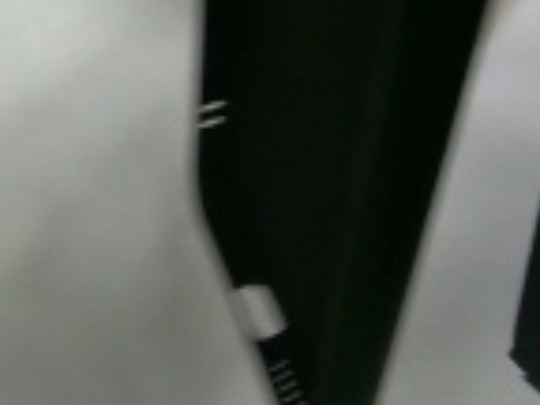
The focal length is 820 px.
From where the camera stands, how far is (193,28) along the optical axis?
1.003 feet

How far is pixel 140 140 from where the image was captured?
0.872ft

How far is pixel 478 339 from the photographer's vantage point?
0.24 meters

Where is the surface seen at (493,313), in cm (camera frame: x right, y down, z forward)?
(6.2, 3.2, 24.8)

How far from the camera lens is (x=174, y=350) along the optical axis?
0.720ft

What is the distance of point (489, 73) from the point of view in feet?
1.04

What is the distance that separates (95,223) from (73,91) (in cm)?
5.8

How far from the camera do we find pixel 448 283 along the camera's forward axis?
25.2 centimetres

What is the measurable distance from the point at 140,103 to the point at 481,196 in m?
0.12

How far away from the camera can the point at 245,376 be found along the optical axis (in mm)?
219

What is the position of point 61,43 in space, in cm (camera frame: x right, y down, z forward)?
(-7.6, -5.8, 28.9)

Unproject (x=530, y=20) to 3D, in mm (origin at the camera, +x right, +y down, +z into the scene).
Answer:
(100, -72, 342)

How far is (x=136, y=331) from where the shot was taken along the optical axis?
0.22 m

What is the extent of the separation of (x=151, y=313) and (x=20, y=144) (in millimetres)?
75

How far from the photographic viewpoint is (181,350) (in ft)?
0.72
